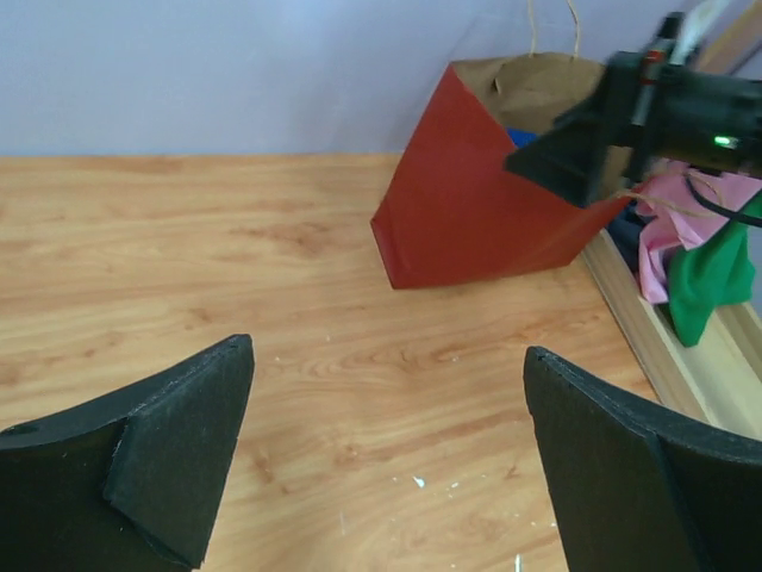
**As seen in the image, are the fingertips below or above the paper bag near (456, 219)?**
below

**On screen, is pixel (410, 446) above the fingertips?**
no

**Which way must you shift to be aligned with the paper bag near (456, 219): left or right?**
right

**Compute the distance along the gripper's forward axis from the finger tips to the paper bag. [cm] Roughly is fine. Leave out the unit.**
30

